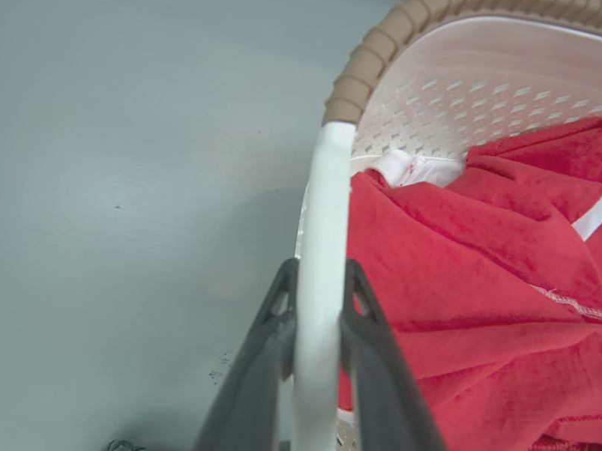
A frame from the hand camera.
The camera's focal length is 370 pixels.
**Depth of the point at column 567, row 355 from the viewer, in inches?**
approximately 5.7 in

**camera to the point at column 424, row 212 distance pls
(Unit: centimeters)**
approximately 17.0 cm

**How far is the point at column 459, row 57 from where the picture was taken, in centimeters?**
approximately 15.1 cm

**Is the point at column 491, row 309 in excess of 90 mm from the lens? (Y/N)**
Y

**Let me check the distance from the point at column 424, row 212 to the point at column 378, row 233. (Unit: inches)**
approximately 1.1 in

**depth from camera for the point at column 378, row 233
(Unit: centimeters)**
approximately 16.0 cm

